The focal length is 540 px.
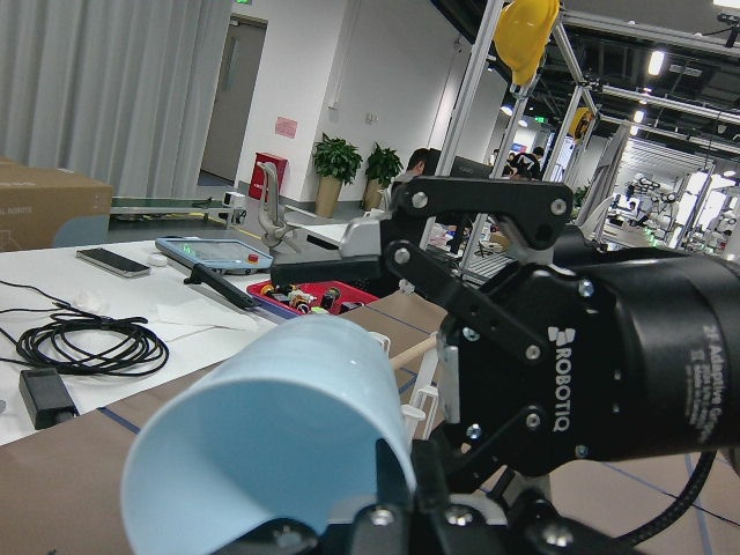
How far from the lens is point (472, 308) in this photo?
18.7 cm

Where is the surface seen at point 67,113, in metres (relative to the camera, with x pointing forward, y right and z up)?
(3.510, -2.002, 1.090)

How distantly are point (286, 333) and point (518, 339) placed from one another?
8.0cm

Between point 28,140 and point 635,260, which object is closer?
point 635,260

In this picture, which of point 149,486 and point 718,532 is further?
point 718,532

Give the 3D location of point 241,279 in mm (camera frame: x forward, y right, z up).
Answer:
(1389, -341, 2)

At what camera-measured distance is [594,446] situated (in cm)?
19.7

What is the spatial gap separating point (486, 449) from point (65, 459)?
1.690 ft

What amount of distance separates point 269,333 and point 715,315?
0.151m

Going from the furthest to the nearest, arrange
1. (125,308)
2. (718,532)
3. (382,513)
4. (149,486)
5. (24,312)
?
(125,308)
(24,312)
(718,532)
(149,486)
(382,513)

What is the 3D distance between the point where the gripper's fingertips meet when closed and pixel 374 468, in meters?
0.038

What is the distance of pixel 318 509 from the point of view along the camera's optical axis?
0.187 metres

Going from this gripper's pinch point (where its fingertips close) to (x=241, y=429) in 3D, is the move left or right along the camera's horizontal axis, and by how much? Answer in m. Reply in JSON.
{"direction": "left", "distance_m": 0.057}

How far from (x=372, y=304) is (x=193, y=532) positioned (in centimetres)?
115.0

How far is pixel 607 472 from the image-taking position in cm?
84.2

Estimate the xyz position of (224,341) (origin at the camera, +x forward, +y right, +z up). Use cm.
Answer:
(106.7, -29.4, -12.3)

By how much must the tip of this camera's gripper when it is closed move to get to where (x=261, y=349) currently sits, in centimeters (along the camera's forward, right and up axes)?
(0.0, -4.6, 3.6)

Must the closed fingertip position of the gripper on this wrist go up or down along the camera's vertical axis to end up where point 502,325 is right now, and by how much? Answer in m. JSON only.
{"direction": "up", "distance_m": 0.042}

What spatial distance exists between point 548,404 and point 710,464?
3.57 inches

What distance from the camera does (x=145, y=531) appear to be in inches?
5.70

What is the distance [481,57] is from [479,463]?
128.0 centimetres

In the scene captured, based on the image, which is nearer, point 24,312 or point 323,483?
point 323,483

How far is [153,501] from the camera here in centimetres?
14.9

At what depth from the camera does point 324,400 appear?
7.89 inches

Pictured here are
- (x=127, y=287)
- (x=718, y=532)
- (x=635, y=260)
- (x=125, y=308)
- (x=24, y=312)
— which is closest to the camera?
(x=635, y=260)

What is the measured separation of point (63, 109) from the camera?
136.52 inches

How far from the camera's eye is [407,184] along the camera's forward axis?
177mm
